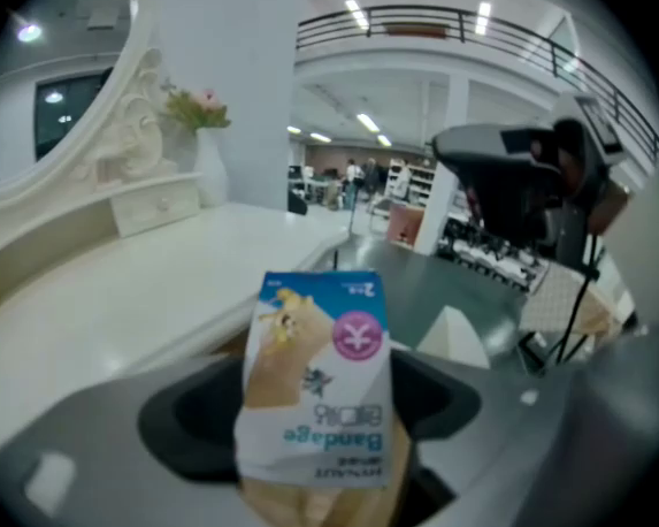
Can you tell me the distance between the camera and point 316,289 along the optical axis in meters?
0.104

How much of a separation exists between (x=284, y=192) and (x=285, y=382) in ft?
2.722

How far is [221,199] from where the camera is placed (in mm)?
397

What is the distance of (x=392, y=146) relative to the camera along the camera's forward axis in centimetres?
483.7

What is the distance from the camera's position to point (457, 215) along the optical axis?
188.8 centimetres

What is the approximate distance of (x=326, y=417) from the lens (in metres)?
0.065

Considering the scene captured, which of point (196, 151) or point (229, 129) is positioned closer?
point (196, 151)

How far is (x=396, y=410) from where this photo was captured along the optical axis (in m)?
0.068

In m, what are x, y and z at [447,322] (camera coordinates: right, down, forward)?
(0.138, 0.067, 0.176)

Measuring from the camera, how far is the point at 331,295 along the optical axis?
102 mm

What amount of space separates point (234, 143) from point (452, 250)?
2.405 metres

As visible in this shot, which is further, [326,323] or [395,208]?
[395,208]

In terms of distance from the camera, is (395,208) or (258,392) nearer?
(258,392)

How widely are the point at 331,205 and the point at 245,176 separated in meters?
4.370

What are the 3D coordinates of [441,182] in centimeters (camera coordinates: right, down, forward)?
(132.2, -95.5, 177.8)

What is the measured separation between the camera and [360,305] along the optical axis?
0.099m

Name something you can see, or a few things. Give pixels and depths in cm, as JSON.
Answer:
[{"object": "packet", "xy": [317, 394], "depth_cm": 7.1}]

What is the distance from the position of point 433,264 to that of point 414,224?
0.628 m
